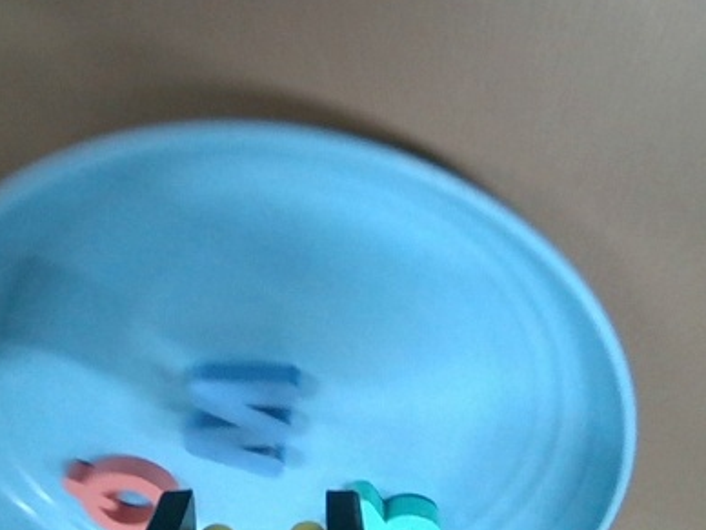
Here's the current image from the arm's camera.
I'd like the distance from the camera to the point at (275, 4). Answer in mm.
151 millimetres
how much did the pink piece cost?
i can't tell what it cost from a photo.
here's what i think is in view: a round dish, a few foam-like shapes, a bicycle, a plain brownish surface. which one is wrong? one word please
bicycle
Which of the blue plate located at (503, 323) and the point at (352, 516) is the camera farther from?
The blue plate located at (503, 323)
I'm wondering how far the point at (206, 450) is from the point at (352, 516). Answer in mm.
76 millimetres
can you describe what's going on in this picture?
a big light blue plate sits on a plain brownish surface, with a few colourful pieces on it. there's a blue letter shape, a pinkish one with a hole in it, and a teal one partly cut off at the bottom. two dark gripper tips poke in at the bottom edge, and the image is a bit blurry.
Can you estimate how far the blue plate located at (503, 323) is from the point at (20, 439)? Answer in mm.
147 millimetres
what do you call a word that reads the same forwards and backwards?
it's called a palindrome, like 'level'.
